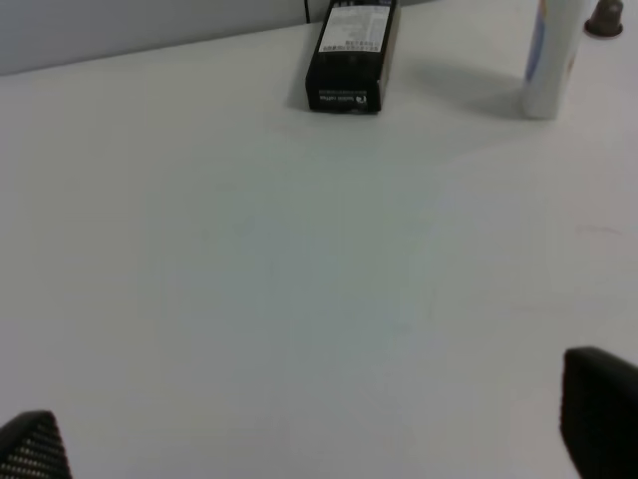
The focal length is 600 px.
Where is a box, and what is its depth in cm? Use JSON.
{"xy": [349, 72], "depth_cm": 49.2}
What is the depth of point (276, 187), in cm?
47.0
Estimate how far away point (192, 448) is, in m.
0.342
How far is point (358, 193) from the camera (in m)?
0.458
